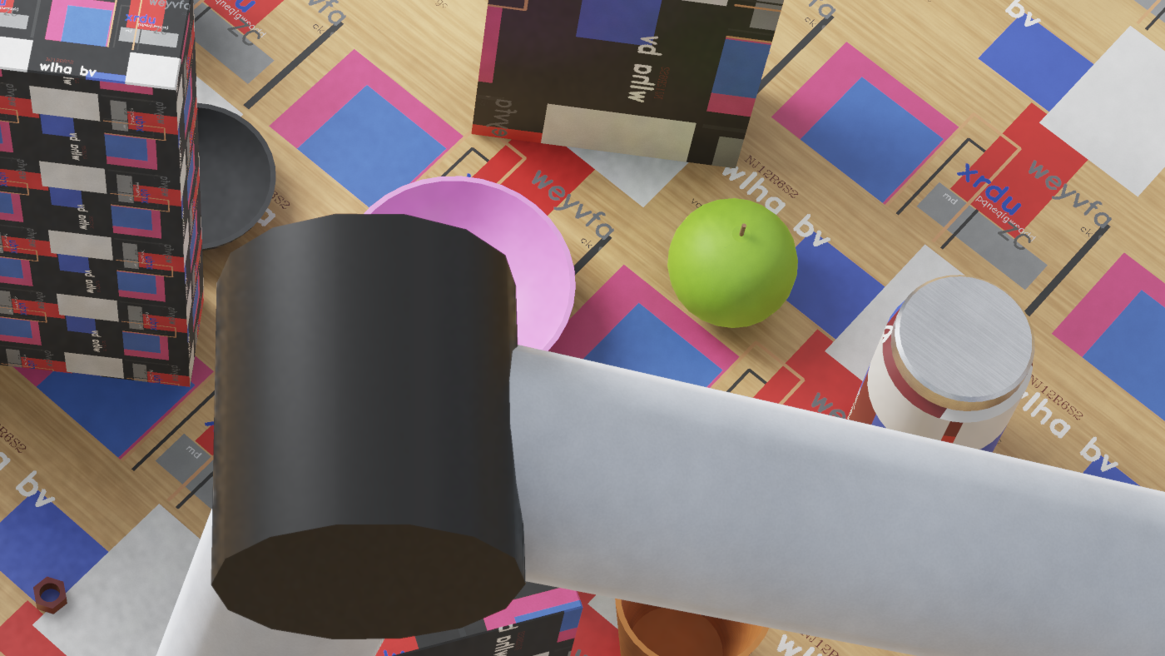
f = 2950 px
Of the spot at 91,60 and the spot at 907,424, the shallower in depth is the spot at 91,60.
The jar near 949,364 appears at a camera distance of 1.52 m.
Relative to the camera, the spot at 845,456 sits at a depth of 0.95 m.
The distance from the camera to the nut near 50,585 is 1.55 m.
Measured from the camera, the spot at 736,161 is 1.71 m away.
